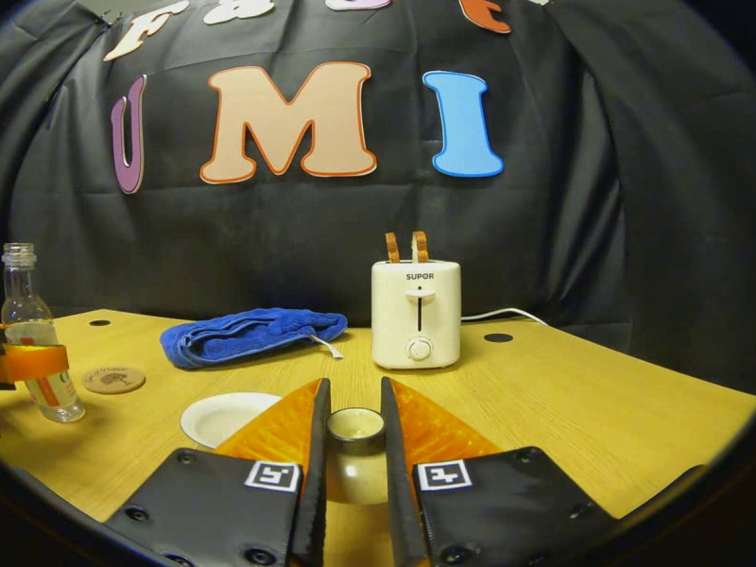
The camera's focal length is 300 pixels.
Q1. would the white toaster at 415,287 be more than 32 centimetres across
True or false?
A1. false

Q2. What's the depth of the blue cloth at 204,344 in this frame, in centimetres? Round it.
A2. 41

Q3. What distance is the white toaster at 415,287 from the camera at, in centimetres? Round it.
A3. 41

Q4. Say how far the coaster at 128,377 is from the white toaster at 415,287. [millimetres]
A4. 436

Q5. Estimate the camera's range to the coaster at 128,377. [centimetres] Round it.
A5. 30

